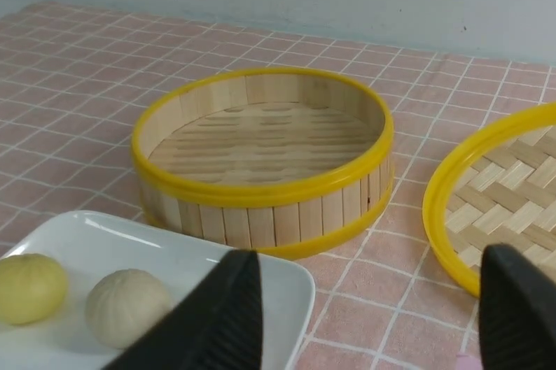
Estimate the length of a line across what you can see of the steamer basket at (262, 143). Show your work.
Real size ≈ 20.6 cm
Edges: (134, 163), (391, 163)
Apparent size = 391 - 134 = 257 px
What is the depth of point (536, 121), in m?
0.56
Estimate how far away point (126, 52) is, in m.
0.88
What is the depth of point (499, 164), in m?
0.55
